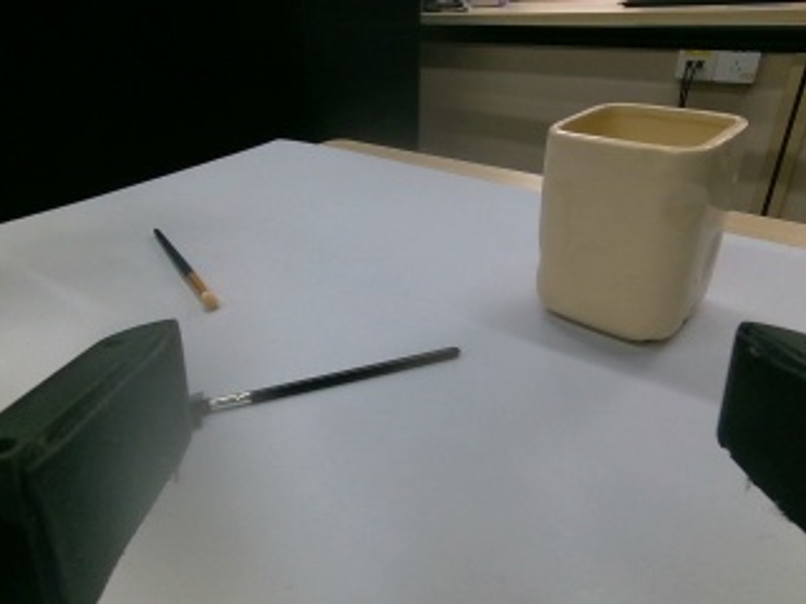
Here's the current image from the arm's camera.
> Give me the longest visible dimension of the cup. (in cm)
The length of the cup is about 13.4 cm.
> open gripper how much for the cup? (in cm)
Width-wise, the cup comes in at 9.2 cm.
